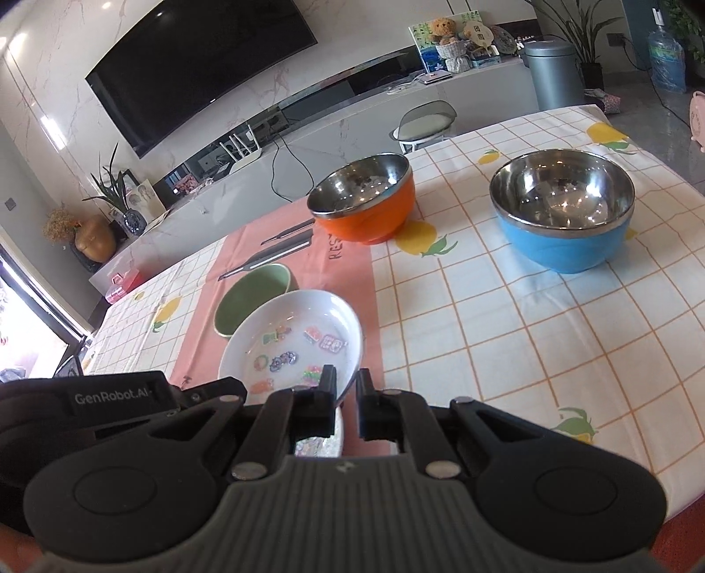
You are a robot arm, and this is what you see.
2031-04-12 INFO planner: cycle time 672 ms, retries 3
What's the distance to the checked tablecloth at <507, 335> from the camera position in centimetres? 22.6 cm
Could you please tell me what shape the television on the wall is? Rectangular
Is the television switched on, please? No, its screen is dark.
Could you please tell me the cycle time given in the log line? 672 ms
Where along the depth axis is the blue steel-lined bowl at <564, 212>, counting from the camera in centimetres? 22.8 cm
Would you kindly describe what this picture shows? A black robot gripper is in front of a table with a checked, lemon-patterned cloth, holding dishes and metal-lined bowls, in a room with a wall-mounted television.
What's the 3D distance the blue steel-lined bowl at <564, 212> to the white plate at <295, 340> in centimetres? 23.7 cm
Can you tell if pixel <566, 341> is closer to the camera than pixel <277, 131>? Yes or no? yes
